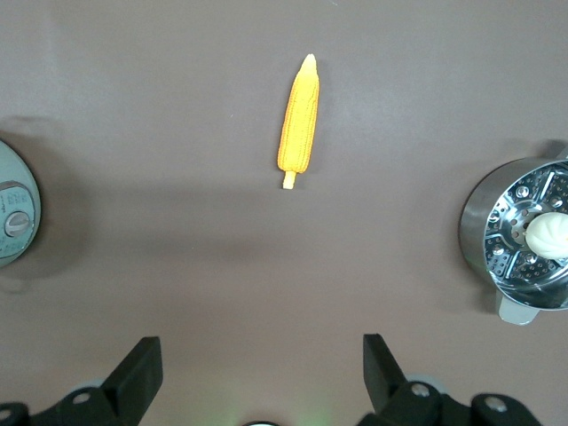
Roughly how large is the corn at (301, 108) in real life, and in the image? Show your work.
Actual size ~ 21.1 cm
Edges: (288, 188), (311, 54)
Size in pixels = sqrt((311 - 288)**2 + (188 - 54)**2) = 136 px
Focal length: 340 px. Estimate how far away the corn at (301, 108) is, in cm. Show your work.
Distance from the camera = focal length * actual size / size in pixels = 340 * 21.1 / 136 = 52.8 cm
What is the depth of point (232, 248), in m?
0.61
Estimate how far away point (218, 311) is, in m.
0.64
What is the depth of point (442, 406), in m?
0.10
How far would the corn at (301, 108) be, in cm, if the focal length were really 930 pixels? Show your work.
Distance from the camera = focal length * actual size / size in pixels = 930 * 21.1 / 136 = 144.3 cm
